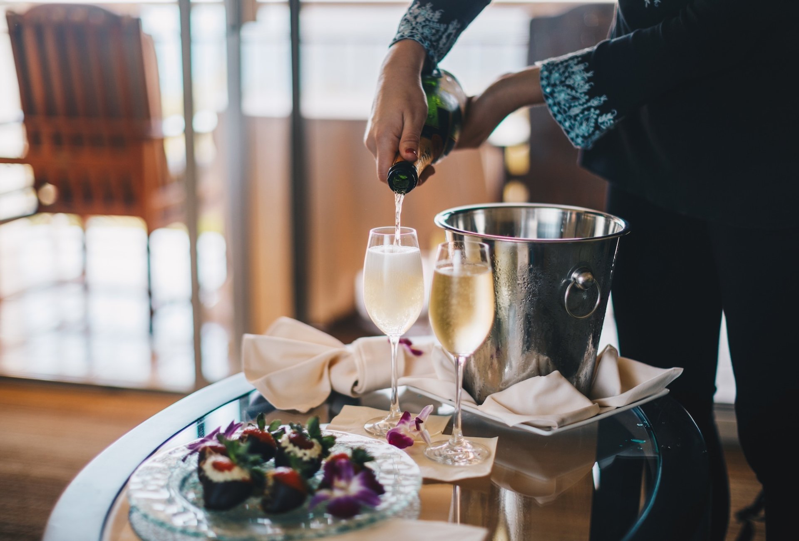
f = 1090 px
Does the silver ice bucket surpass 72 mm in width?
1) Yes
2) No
1
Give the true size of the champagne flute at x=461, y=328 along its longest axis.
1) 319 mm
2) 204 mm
2
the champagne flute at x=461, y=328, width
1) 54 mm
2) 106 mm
1
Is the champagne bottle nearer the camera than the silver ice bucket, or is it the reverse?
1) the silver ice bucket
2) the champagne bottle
1
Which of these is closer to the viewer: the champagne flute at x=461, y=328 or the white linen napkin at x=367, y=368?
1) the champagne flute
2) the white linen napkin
1
